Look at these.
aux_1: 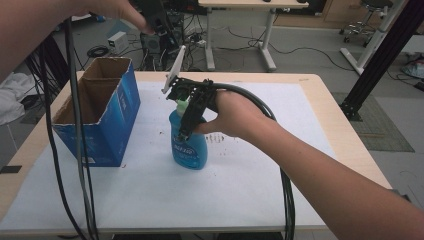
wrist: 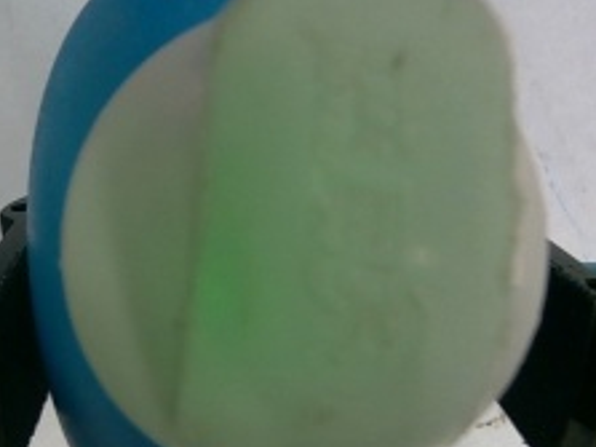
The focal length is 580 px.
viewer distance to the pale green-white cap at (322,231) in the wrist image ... 6.4cm
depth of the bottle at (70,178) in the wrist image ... 6.9cm
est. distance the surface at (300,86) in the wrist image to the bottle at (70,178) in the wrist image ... 3.0cm
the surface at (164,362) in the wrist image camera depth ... 6.4cm
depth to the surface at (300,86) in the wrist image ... 6.4cm
